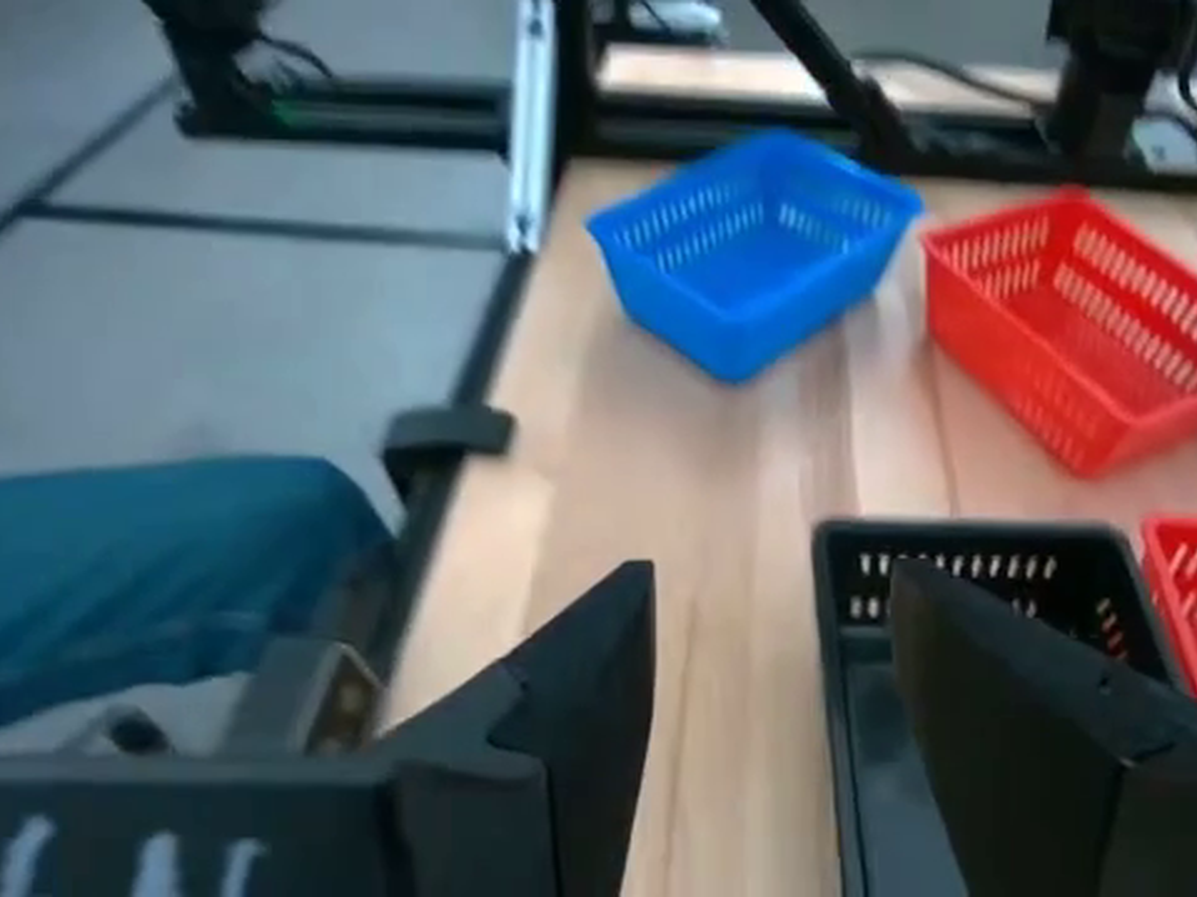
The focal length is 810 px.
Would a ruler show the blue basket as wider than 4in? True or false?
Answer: true
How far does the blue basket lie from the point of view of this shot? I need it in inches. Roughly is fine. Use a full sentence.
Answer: From the viewpoint of this photo, the blue basket is 19in away.
